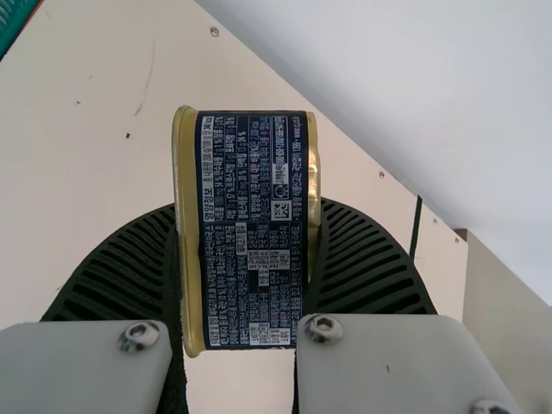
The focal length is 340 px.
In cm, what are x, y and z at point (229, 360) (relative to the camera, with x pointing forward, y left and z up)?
(47.3, 6.5, -22.5)

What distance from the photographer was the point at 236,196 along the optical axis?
10.9cm

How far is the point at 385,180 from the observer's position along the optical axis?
76.6cm

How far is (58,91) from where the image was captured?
1.181 feet

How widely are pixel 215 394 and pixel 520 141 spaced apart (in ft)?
2.147

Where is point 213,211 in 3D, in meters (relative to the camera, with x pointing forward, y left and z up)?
(0.109, 0.020, -0.003)

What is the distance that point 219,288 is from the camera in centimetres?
11.3

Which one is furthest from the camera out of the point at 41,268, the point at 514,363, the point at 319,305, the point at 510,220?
the point at 514,363

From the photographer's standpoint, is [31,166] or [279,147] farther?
[31,166]

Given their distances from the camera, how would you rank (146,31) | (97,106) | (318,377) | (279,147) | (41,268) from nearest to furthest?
(318,377) < (279,147) < (41,268) < (97,106) < (146,31)

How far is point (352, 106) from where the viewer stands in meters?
0.651

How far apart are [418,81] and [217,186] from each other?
1.820ft

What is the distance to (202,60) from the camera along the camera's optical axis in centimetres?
48.4

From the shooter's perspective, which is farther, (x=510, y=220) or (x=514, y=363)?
(x=514, y=363)

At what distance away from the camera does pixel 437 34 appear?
477 mm

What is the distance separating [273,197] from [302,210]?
10 mm

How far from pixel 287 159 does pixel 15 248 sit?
34.3 cm

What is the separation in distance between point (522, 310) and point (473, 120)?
83.8 cm

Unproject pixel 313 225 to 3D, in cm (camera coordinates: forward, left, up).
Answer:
(11.2, -1.2, -0.8)

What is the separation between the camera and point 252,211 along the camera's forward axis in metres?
0.110

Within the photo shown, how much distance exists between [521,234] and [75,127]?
39.11 inches

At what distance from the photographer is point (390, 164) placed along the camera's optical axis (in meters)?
0.773

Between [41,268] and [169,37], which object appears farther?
[169,37]
